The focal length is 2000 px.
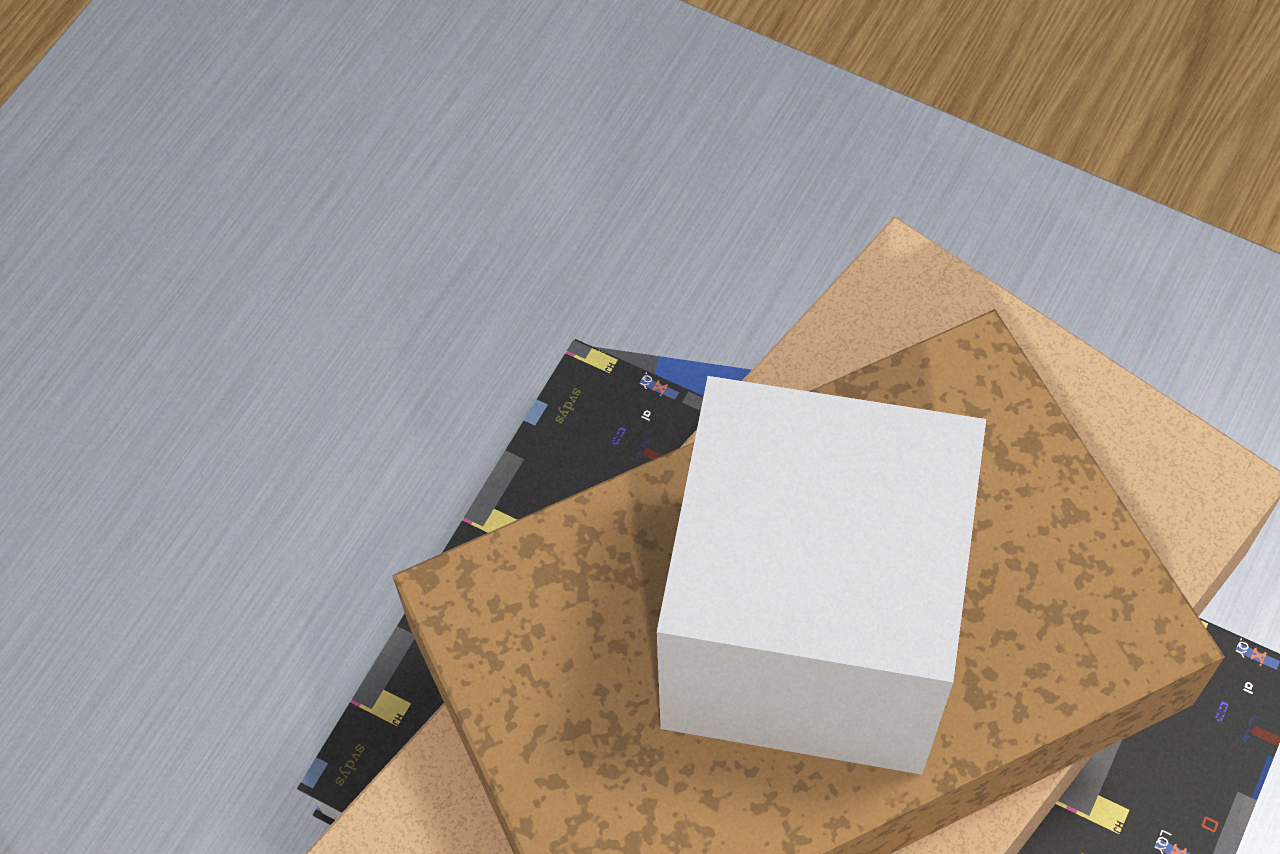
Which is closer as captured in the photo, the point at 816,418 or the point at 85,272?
the point at 816,418

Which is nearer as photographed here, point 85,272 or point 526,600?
point 526,600

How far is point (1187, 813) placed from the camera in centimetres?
46.5

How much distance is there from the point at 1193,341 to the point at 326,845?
28.7 cm

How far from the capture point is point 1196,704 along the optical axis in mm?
478

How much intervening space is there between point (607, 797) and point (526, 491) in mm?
130

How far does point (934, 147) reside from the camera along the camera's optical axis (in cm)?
59.6

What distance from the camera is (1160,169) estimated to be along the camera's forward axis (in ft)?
5.261

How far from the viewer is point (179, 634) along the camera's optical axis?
1.739 ft

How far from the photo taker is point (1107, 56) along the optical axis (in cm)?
165.6

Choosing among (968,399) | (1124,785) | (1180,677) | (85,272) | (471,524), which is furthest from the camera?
(85,272)

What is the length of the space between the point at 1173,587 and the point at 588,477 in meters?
0.159

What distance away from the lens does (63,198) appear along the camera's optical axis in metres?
0.595

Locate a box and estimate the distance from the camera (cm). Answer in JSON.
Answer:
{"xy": [1015, 715], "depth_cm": 39.8}

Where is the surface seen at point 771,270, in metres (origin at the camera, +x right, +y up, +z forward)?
(0.038, 0.045, 0.578)

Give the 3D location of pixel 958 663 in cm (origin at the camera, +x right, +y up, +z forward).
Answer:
(6.4, -4.8, 40.4)

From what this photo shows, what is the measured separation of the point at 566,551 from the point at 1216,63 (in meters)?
1.367

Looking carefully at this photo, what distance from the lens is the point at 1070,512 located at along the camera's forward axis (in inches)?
16.48
